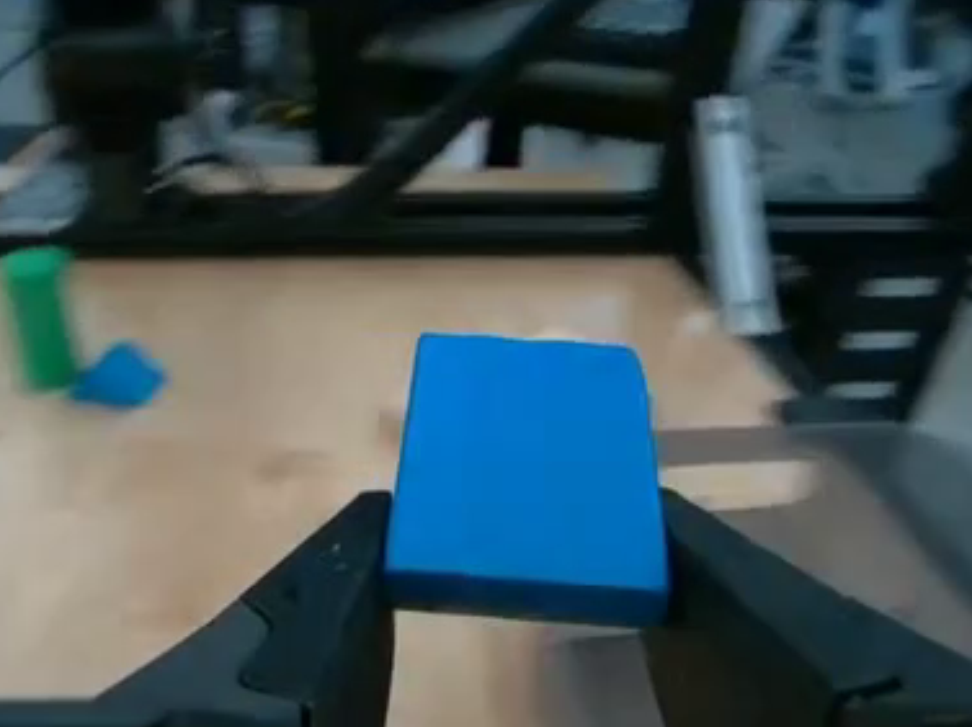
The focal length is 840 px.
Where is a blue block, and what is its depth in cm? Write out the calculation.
Location: (527, 534)
Endpoints: (399, 471), (657, 487)
Size in the image = sqrt((657 - 399)^2 + (487 - 471)^2) = 258 px
Real size ≈ 2.9 cm
Depth = focal length * real size / size in the image = 840 * 2.9 / 258 = 9.4 cm
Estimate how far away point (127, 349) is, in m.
0.40
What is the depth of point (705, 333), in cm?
48.1
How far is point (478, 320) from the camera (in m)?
0.48
